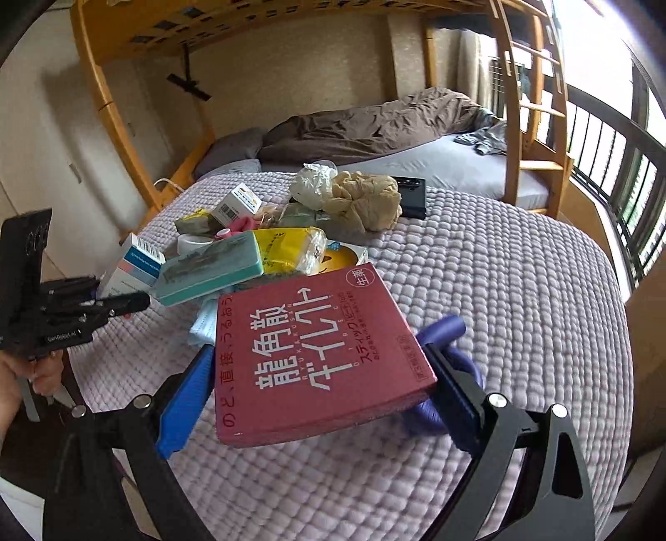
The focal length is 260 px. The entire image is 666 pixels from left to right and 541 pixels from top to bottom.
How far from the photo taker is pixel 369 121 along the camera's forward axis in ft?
4.541

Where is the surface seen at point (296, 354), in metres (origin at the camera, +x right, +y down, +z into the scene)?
(-0.009, 0.028, 0.096)

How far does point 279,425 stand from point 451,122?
1.843 m

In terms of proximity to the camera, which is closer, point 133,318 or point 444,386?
point 444,386

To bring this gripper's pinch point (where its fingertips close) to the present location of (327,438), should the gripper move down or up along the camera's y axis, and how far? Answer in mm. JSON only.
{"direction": "down", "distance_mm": 58}

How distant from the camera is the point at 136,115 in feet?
4.296

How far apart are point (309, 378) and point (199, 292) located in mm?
121

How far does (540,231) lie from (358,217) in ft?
0.681

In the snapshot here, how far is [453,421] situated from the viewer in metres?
0.071

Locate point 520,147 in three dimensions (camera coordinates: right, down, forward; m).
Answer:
(0.752, -0.500, 0.656)

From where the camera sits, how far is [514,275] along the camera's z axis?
177 millimetres

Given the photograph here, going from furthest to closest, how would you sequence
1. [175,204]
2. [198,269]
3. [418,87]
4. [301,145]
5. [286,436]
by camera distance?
1. [418,87]
2. [301,145]
3. [175,204]
4. [198,269]
5. [286,436]

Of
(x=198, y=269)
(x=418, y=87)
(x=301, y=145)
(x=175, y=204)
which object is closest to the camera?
(x=198, y=269)

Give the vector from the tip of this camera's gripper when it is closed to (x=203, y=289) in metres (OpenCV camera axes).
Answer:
(-0.084, -0.030, 0.041)

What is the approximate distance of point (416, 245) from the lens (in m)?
0.220

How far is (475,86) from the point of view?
4.422 ft

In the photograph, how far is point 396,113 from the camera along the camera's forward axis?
1.408 metres

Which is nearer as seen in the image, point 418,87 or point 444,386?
point 444,386

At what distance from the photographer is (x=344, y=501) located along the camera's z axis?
106mm

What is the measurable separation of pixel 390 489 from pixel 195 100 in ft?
7.364

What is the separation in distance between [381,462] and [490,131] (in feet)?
5.475

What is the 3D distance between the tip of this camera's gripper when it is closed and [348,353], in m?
0.037

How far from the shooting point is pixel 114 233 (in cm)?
114.5

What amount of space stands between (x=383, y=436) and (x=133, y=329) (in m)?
0.257

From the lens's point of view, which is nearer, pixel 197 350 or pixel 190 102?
pixel 197 350

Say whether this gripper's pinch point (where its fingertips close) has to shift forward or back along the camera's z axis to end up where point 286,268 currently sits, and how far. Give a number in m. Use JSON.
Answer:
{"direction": "forward", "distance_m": 0.048}

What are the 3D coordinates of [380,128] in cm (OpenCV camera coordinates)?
(36.0, -91.1, 132.6)
